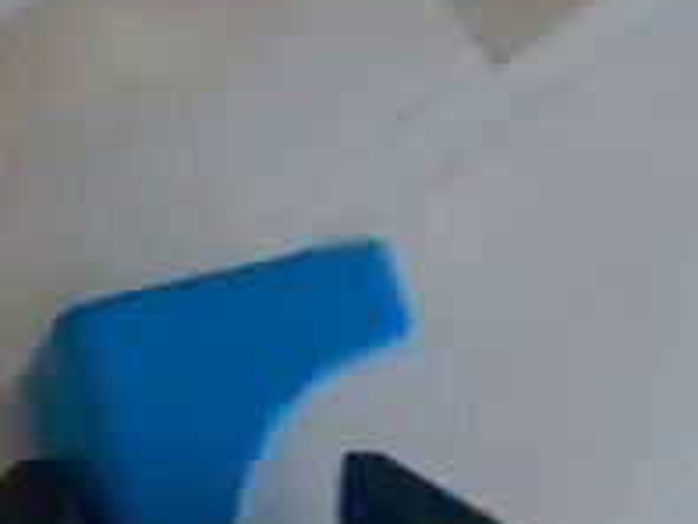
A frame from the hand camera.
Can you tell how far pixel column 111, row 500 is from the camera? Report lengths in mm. Roughly 94 mm.
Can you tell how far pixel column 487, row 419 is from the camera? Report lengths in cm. The depth is 13.6 cm.
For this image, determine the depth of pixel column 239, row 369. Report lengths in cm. The depth is 10.2 cm.
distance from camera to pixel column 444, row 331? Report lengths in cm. The camera is 13.7 cm from pixel column 444, row 331.
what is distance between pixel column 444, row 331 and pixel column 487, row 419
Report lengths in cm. Estimated: 1.1 cm.
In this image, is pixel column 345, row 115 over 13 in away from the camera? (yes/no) no
